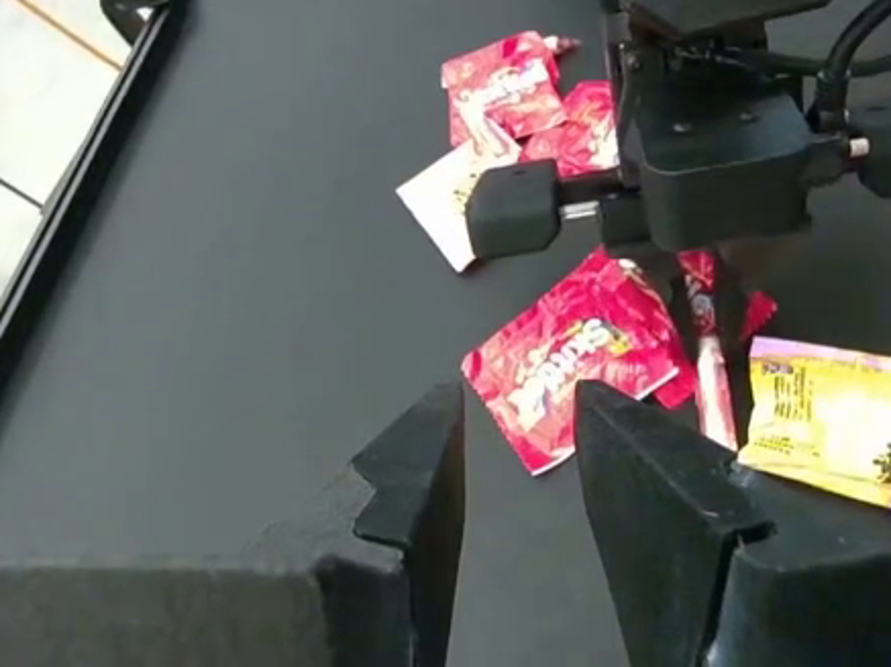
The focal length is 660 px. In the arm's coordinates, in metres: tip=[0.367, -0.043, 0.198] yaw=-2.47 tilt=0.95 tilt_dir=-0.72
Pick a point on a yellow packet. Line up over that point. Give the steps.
Yellow packet: at (845, 439)
Where the gripper would land: (602, 608)
Gap right in the image: about 0.104 m
Gap up in the image: about 0.055 m
Image right, in the arm's axes = (cos(yaw), sin(yaw)) = (cos(-2.47), sin(-2.47)) = (-0.783, -0.622)
Image up, in the arm's axes = (-sin(yaw), cos(yaw)) = (0.622, -0.783)
Move = gap right * image right + gap up * image up = 0.104 * (-0.783, -0.622) + 0.055 * (0.622, -0.783) = (-0.047, -0.108) m
Target = tip + move = (0.367, -0.043) + (-0.047, -0.108) = (0.320, -0.151) m
Distance to move = sqrt((-0.047)^2 + (-0.108)^2) = 0.118 m
Already lined up (within 0.02 m)? 0.118 >= 0.02, so no
